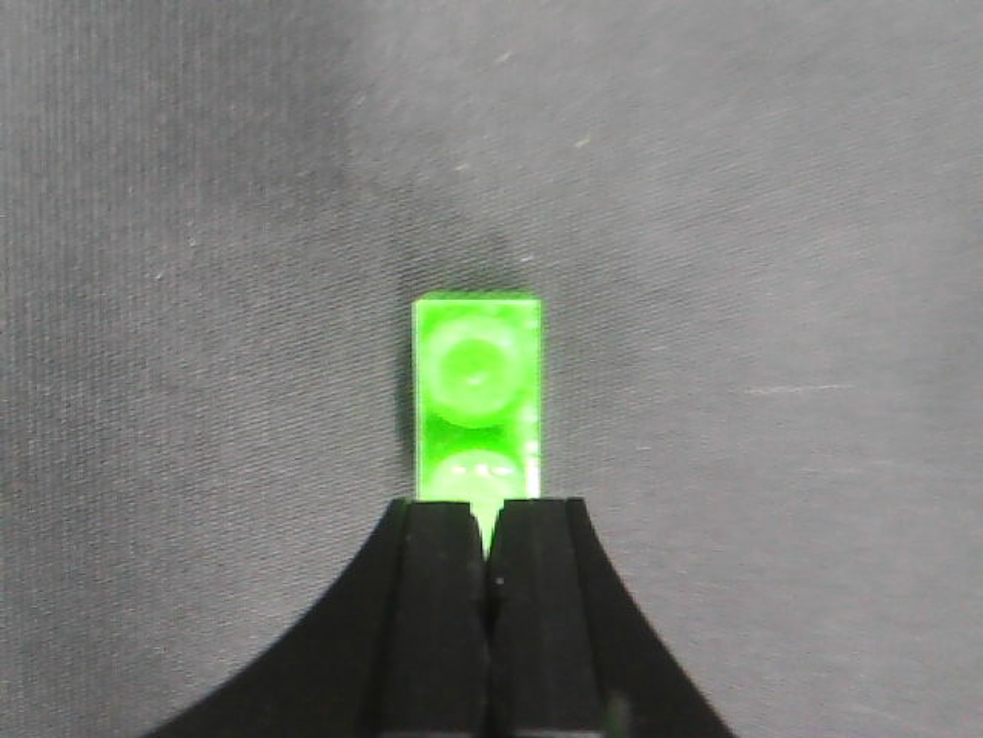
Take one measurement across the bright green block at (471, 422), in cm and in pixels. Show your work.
Physical span ≈ 3.0 cm
Edges: (417, 422), (539, 422)
Span in the image = 539 − 417 = 122 px
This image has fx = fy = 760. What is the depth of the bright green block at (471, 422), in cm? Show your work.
Distance = focal length × physical span ÷ span in the image = 760 × 3.0 ÷ 122 = 18.7 cm
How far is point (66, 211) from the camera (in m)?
0.21
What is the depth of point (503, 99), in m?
0.20
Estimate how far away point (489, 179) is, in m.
0.20
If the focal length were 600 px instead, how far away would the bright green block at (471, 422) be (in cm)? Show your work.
Distance = focal length × physical span ÷ span in the image = 600 × 3.0 ÷ 122 = 14.8 cm
